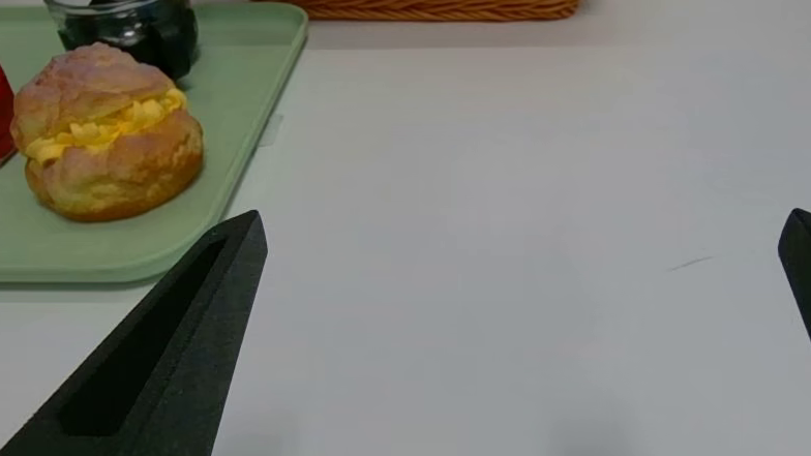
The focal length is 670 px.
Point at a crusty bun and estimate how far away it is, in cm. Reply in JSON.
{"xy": [106, 128], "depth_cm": 27.4}
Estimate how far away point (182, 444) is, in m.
0.084
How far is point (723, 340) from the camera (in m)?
0.238
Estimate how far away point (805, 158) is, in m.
0.322
